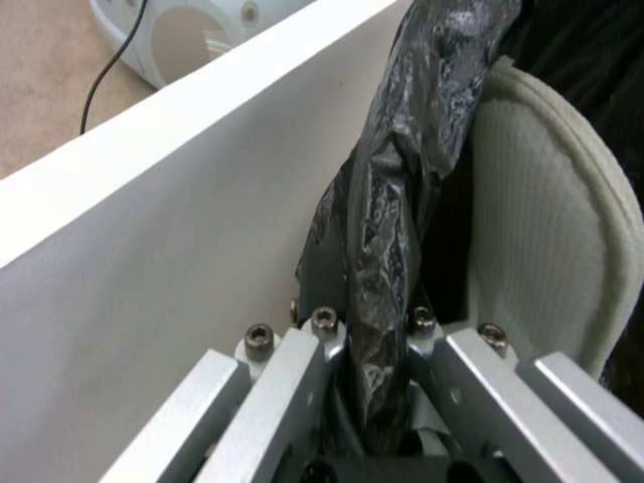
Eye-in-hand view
The range from the camera to the trash bin seen at (396, 200) is 0.10 meters.
The image puts pixel (382, 143) at a depth of 0.10 meters.
The real-world distance between the trash bin seen at (396, 200) and pixel (365, 333) is approximately 0.03 meters.
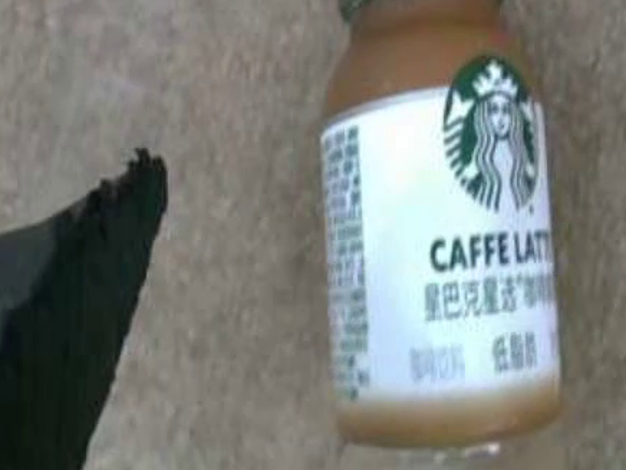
The range from the camera to pixel (405, 79) is 0.14 meters.
The image puts pixel (10, 247) at a depth of 0.10 meters.
The real-world distance between pixel (352, 349) and pixel (117, 243) is approximately 0.05 meters.
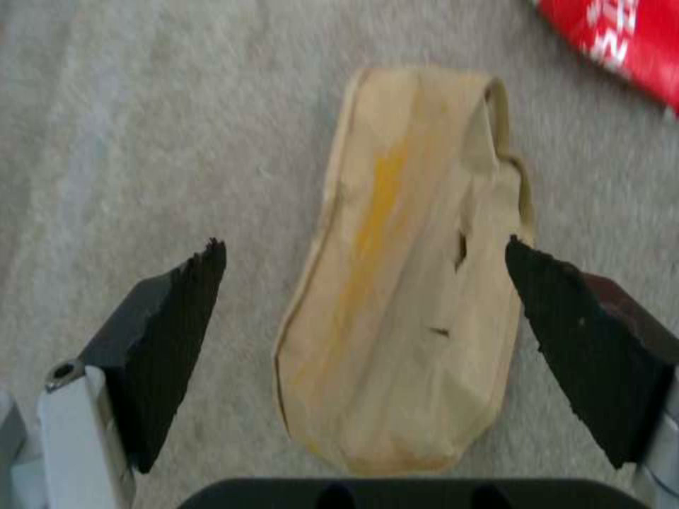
The range from the camera to the brown paper bag seen at (403, 283) is 0.15 meters.
The image puts pixel (616, 53) at a depth of 0.17 meters.
The real-world distance between pixel (383, 203) and the brown paper bag seen at (403, 283) is approximately 0.03 meters.
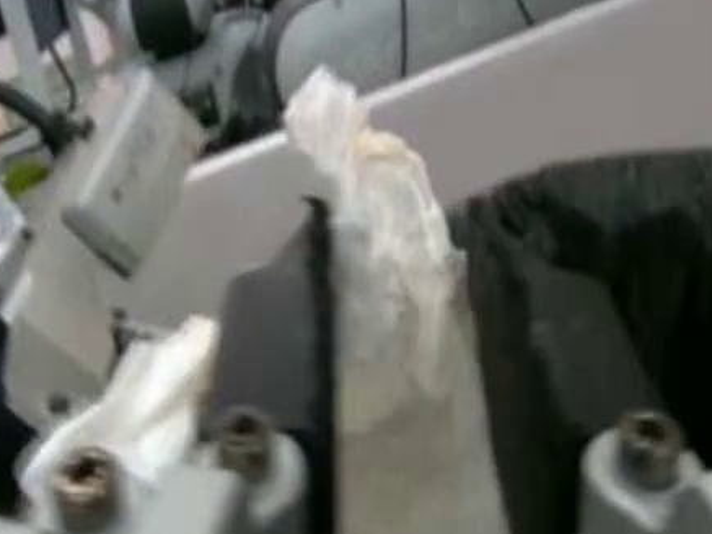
The range from the camera to pixel (98, 204) is 0.23 meters.
The image puts pixel (641, 201) at a depth of 0.22 meters.
The real-world distance between pixel (478, 122) and pixel (703, 80) is approximately 0.19 meters.
